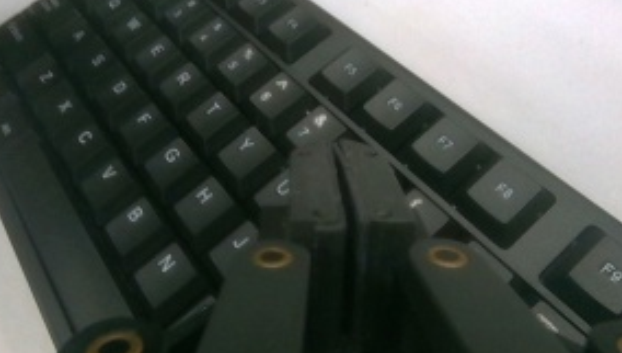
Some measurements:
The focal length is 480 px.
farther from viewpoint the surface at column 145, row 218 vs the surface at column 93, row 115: The surface at column 93, row 115
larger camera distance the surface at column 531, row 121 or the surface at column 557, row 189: The surface at column 531, row 121
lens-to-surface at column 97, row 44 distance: 7 inches
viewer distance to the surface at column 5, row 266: 6 inches
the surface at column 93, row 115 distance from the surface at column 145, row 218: 2 inches
